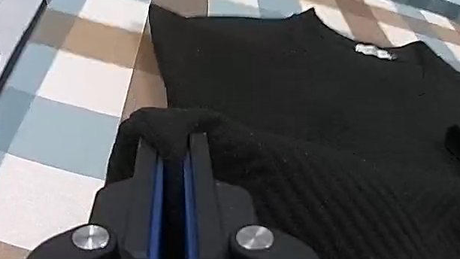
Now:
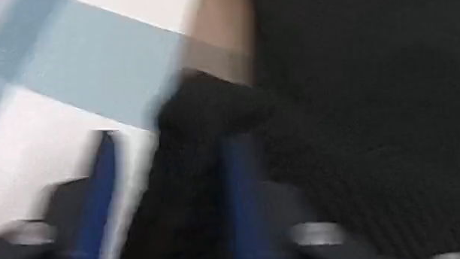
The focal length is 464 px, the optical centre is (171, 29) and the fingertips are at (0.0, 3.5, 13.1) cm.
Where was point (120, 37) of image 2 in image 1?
[79, 122]
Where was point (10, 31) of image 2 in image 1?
out of view
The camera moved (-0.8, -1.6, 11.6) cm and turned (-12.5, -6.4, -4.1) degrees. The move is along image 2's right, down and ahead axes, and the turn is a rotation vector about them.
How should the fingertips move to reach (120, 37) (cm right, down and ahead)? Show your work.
In image 1: (79, 122)
Lens distortion: too large to triangulate
Depth by eye ≈ 25.3 cm
Right of the camera = (x − centre x) × depth / focal length = (120 − 171) × 25.3 / 464 = -2.8 cm
Down from the camera = (y − centre y) × depth / focal length = (37 − 29) × 25.3 / 464 = 0.4 cm
From the fingertips = (right, down, depth) − fingertips = (-2.8, 0.4, 25.3) − (0.0, 3.5, 13.1) = (-2.8, -3.1, 12.2) cm
Between the fingers? no
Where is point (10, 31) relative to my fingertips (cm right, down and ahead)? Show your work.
In image 1: out of view, so can't triangulate
Depth by eye ≈ 23.5 cm
Right of the camera ≈ -8.5 cm
Down from the camera ≈ 0.1 cm
From the fingertips = (right, down, depth) − fingertips = (-8.5, 0.1, 23.5) − (0.0, 3.5, 13.1) = (-8.5, -3.4, 10.4) cm
Between the fingers? no
